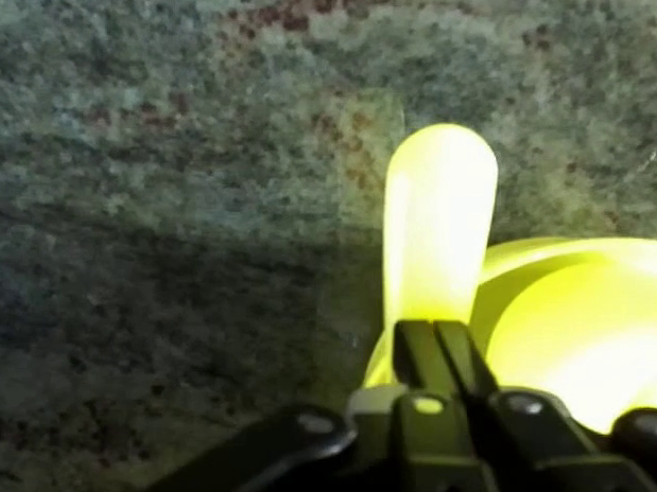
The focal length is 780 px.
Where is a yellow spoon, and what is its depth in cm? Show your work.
Location: (443, 211)
Opposite edges: (430, 319), (446, 124)
Apparent size = sqrt((446 - 430)^2 + (319 - 124)^2) = 196 px
True size: about 4.1 cm
Depth = focal length * true size / apparent size = 780 * 4.1 / 196 = 16.3 cm
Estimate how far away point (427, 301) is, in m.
0.166
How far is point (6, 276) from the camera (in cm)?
22.0
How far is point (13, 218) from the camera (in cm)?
21.4
